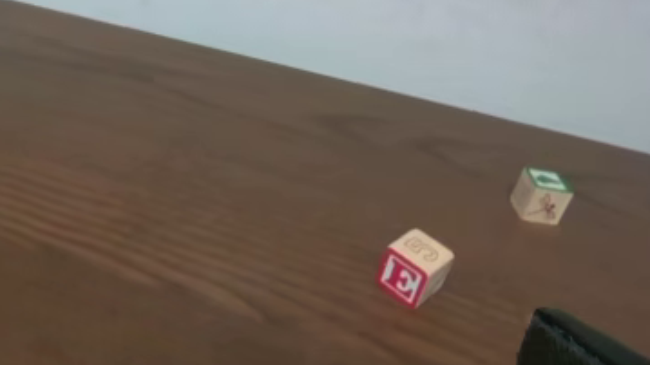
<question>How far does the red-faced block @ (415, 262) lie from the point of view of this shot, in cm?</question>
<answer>33.9</answer>
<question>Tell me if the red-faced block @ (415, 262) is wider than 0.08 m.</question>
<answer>No.</answer>
